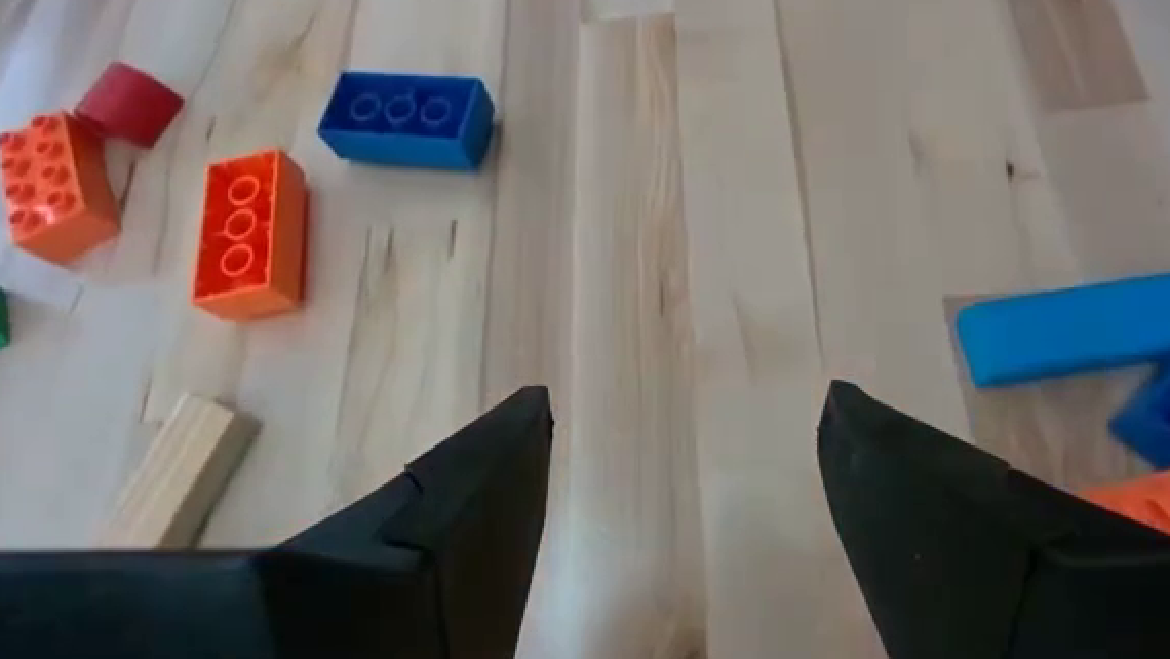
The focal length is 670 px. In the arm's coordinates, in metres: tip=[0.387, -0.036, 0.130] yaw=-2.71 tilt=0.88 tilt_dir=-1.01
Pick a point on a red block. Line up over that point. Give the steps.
Red block: at (128, 109)
Spot straight below the gripper: (711, 544)
Offset right in the picture ≈ -0.249 m
Offset up in the picture ≈ 0.190 m
Picture right, in the arm's axes = (cos(yaw), sin(yaw)) = (cos(-2.71), sin(-2.71)) = (-0.908, -0.418)
Picture up, in the arm's axes = (-sin(yaw), cos(yaw)) = (0.418, -0.908)
Move = offset right × picture right + offset up × picture up = -0.249 × (-0.908, -0.418) + 0.190 × (0.418, -0.908) = (0.306, -0.068) m
New position = tip + move = (0.387, -0.036) + (0.306, -0.068) = (0.693, -0.104) m
Length of the move = √(0.306² + (-0.068)²) = 0.313 m
Lined up before moving (within 0.02 m)? 0.313 ≥ 0.02, so no
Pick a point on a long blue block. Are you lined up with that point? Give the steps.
Long blue block: at (1113, 325)
Spot straight below the gripper: (711, 544)
Offset right in the picture ≈ 0.129 m
Offset up in the picture ≈ 0.056 m
Picture right, in the arm's axes = (cos(yaw), sin(yaw)) = (cos(-2.71), sin(-2.71)) = (-0.908, -0.418)
Picture up, in the arm's axes = (-sin(yaw), cos(yaw)) = (0.418, -0.908)
Move = offset right × picture right + offset up × picture up = 0.129 × (-0.908, -0.418) + 0.056 × (0.418, -0.908) = (-0.094, -0.105) m
New position = tip + move = (0.387, -0.036) + (-0.094, -0.105) = (0.293, -0.141) m
Length of the move = √((-0.094)² + (-0.105)²) = 0.141 m
Lined up (within 0.02 m)? 0.141 ≥ 0.02, so no
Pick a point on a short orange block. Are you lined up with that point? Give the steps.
Short orange block: at (255, 194)
Spot straight below the gripper: (711, 544)
Offset right in the picture ≈ -0.169 m
Offset up in the picture ≈ 0.131 m
Picture right, in the arm's axes = (cos(yaw), sin(yaw)) = (cos(-2.71), sin(-2.71)) = (-0.908, -0.418)
Picture up, in the arm's axes = (-sin(yaw), cos(yaw)) = (0.418, -0.908)
Move = offset right × picture right + offset up × picture up = -0.169 × (-0.908, -0.418) + 0.131 × (0.418, -0.908) = (0.208, -0.048) m
New position = tip + move = (0.387, -0.036) + (0.208, -0.048) = (0.595, -0.084) m
Length of the move = √(0.208² + (-0.048)²) = 0.213 m
Lined up (within 0.02 m)? 0.213 ≥ 0.02, so no
